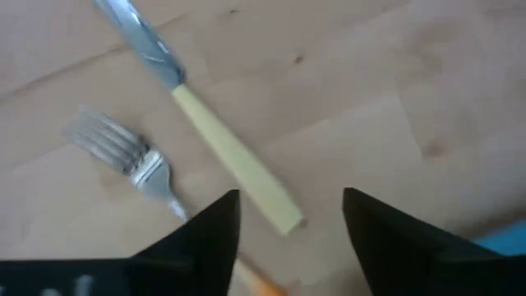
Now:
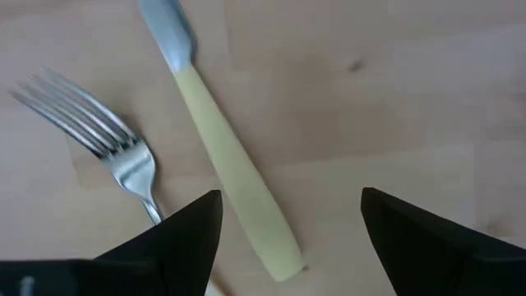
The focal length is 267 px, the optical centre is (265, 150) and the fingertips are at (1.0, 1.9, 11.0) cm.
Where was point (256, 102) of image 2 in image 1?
[236, 101]
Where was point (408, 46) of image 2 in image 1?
[330, 37]
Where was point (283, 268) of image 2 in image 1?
[285, 220]
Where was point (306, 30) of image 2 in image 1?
[259, 42]
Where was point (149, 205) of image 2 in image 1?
[170, 204]
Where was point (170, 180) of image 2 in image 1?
[184, 178]
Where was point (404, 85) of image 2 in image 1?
[336, 62]
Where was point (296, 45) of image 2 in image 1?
[255, 54]
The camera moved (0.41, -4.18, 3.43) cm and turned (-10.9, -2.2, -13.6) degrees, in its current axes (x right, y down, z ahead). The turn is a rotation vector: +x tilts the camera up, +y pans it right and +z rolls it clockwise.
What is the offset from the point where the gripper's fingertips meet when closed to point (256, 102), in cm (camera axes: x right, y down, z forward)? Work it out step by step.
Same point in image 1: (236, 101)
Lens distortion: small
Without the rotation = (236, 101) rotated by (10.9, 2.2, 13.6) degrees = (264, 42)
Disparity in y = 42 - 102 = -60 px
Pixels from centre = 42 - 150 = -108 px
Depth = (focal length × move down - pixels from centre × move ahead) / disparity = (267 × (-4.18) - (-108) × 3.43) / (-60) = (-1116.06 - (-370.44)) / (-60) = -745.62 / (-60) = 12.4 cm
Right of the camera = (x - centre x) × depth / focal length = (256 - 265) × 12.4 / 267 = -0.4 cm
Down from the camera = (y - centre y) × depth / focal length = (102 - 150) × 12.4 / 267 = -2.2 cm
From the fingertips = (right, down, depth) - fingertips = (-0.4, -2.2, 12.4) - (1.0, 1.9, 11.0) = (-1.4, -4.1, 1.4) cm
Between the fingers? no
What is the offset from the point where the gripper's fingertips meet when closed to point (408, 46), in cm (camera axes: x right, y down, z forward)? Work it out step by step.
Same point in image 1: (330, 37)
Lens distortion: small
Without the rotation = (330, 37) rotated by (10.9, 2.2, 13.6) degrees = (382, -8)
Disparity in y = -8 - 46 = -54 px
Pixels from centre = -8 - 150 = -158 px
Depth = (focal length × move down - pixels from centre × move ahead) / disparity = (267 × (-4.18) - (-158) × 3.43) / (-54) = (-1116.06 - (-541.94)) / (-54) = -574.12 / (-54) = 10.6 cm
Right of the camera = (x - centre x) × depth / focal length = (408 - 265) × 10.6 / 267 = 5.7 cm
Down from the camera = (y - centre y) × depth / focal length = (46 - 150) × 10.6 / 267 = -4.1 cm
From the fingertips = (right, down, depth) - fingertips = (5.7, -4.1, 10.6) - (1.0, 1.9, 11.0) = (4.7, -6.0, -0.4) cm
Between the fingers? no
